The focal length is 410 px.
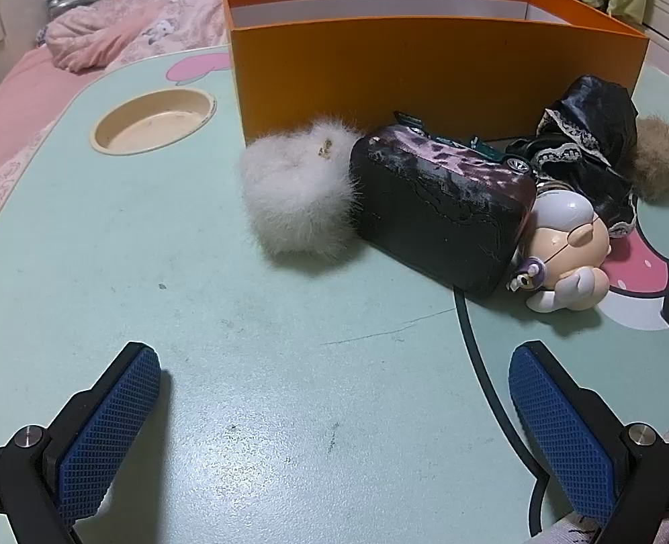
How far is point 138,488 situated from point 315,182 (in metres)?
0.114

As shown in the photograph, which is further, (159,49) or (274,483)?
(159,49)

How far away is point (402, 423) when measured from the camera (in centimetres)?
11.1

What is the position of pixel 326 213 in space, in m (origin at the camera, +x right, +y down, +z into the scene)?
(-0.003, -0.019, 0.138)

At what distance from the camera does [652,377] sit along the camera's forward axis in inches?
4.40

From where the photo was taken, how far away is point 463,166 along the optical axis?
0.397ft

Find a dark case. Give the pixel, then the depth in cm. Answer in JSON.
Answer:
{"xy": [440, 211], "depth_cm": 12.3}

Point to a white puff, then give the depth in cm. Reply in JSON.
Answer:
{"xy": [296, 195], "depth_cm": 13.6}

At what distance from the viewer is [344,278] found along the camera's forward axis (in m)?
0.145

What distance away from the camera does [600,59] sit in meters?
0.169

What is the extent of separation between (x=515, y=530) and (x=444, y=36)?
0.585ft

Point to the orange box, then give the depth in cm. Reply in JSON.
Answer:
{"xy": [437, 77], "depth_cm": 16.3}

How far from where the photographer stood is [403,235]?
5.55 inches

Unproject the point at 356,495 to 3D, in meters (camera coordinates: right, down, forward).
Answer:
(0.006, 0.060, 0.098)

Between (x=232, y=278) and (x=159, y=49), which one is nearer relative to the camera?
(x=232, y=278)

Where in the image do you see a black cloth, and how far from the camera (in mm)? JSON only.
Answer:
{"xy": [588, 141], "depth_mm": 146}

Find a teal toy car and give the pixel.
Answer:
(484,154)

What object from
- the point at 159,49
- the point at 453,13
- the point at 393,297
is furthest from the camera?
the point at 159,49

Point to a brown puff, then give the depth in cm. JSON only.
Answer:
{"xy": [662, 164], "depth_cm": 15.9}

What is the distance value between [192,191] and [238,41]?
0.074 m

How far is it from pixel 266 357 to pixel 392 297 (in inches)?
1.83

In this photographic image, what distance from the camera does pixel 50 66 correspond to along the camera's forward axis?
0.827 metres

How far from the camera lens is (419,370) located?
122 millimetres
